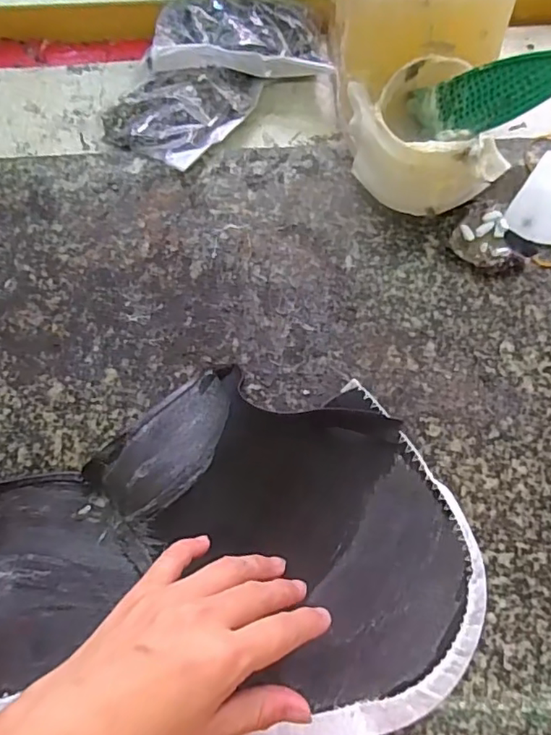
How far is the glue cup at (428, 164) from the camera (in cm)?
36.9
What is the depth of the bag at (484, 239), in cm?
37.4
